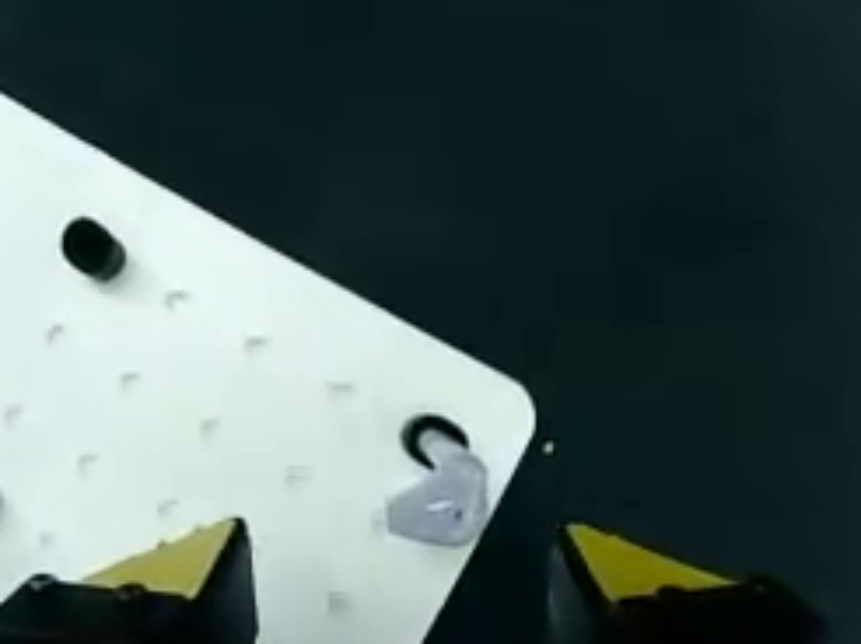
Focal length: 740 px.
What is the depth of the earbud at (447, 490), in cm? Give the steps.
Physical size ~ 1.8 cm
Edges: (422, 545), (466, 449)
Size in the image = sqrt((466 - 422)**2 + (545 - 449)**2) = 106 px
Distance = focal length * physical size / size in the image = 740 * 1.8 / 106 = 12.6 cm
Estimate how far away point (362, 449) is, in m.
0.150
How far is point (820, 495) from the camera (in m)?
0.169
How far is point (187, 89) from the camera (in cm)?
16.7
